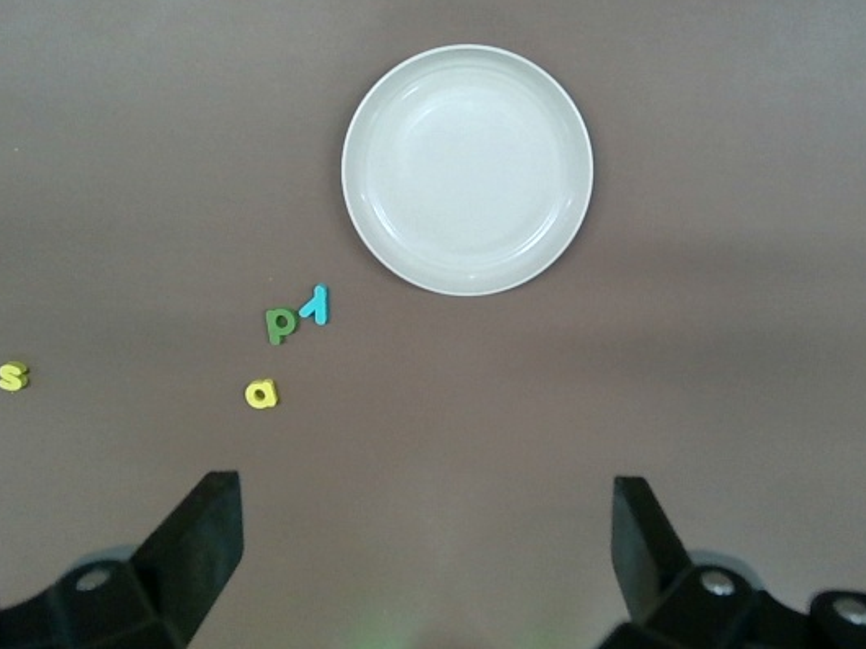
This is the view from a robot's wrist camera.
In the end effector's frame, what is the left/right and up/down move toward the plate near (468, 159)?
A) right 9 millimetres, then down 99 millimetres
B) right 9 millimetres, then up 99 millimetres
B
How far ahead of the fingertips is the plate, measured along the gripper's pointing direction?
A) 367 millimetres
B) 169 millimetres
A
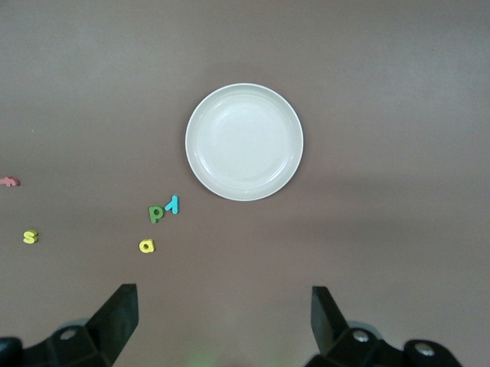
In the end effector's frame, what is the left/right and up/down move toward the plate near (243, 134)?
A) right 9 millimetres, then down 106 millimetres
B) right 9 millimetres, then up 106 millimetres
B
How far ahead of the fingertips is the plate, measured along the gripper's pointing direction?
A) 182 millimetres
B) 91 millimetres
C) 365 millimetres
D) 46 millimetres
C
